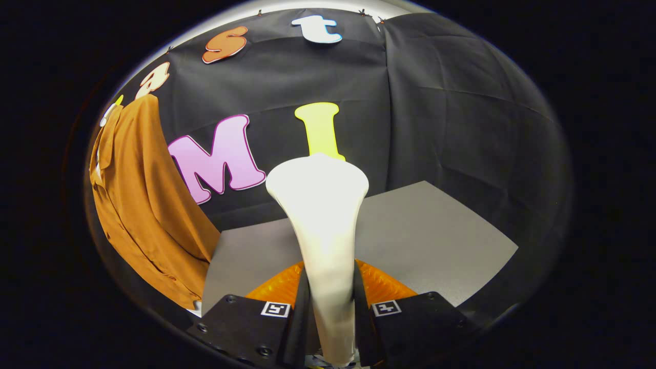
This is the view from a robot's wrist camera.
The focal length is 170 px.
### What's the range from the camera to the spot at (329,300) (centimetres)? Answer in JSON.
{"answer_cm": 10.0}

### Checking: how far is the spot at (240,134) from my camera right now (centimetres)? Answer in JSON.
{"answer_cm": 52.1}

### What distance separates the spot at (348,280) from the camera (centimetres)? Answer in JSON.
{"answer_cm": 10.9}

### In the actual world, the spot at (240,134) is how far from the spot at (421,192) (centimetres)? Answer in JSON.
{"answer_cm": 62.2}

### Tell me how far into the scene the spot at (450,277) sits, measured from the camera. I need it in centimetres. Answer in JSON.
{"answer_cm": 16.4}

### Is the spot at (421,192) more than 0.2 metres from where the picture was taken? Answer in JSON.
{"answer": true}

